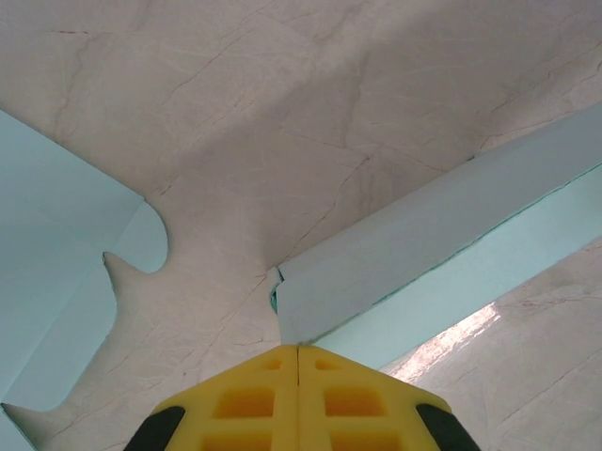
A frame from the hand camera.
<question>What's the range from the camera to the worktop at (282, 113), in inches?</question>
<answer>Approx. 9.1 inches.</answer>
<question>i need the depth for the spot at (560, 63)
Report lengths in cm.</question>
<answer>Approx. 24.6 centimeters.</answer>
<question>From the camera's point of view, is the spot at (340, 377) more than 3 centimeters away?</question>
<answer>Yes.</answer>
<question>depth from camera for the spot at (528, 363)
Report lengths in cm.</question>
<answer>Approx. 23.4 centimeters.</answer>
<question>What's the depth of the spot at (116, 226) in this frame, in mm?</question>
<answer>Approx. 219 millimeters.</answer>
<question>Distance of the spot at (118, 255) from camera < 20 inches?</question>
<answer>Yes.</answer>
